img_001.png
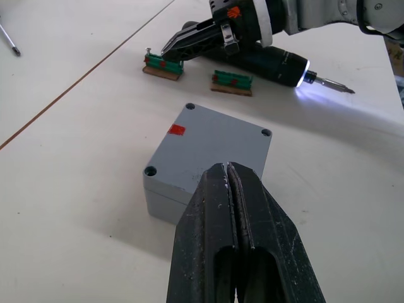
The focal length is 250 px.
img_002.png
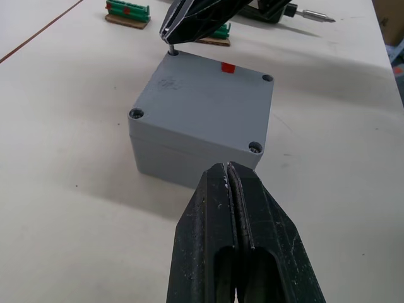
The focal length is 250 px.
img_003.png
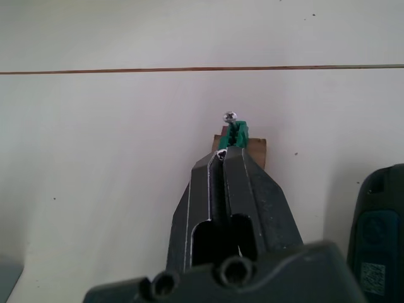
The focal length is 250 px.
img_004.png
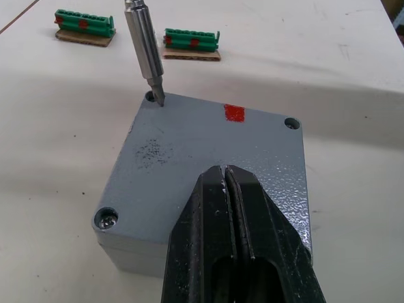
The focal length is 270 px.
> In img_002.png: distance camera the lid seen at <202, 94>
The lid seen at <202, 94> sits about 143 millimetres away.
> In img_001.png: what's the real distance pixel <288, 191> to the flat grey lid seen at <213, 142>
About 95 millimetres apart.
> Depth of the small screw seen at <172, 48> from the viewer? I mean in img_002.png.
I'd estimate 162 millimetres.
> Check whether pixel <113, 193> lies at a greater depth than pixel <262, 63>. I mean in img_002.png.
No.
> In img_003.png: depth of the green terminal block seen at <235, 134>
It's 106 millimetres away.
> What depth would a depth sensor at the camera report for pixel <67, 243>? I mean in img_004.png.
It's roughly 130 millimetres from the lens.
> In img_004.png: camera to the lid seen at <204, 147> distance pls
Estimated at 110 millimetres.
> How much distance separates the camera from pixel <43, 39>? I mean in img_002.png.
242 millimetres.
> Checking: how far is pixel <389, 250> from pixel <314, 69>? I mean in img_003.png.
Approximately 107 millimetres.
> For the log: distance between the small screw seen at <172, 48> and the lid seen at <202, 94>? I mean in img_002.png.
Best guess: 44 millimetres.
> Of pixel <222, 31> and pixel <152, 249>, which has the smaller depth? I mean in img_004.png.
Pretty sure it's pixel <152, 249>.
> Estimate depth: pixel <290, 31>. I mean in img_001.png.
Its depth is about 265 millimetres.
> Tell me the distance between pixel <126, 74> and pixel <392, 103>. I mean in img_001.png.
They're about 362 millimetres apart.
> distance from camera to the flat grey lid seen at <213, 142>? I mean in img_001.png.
Approximately 174 millimetres.
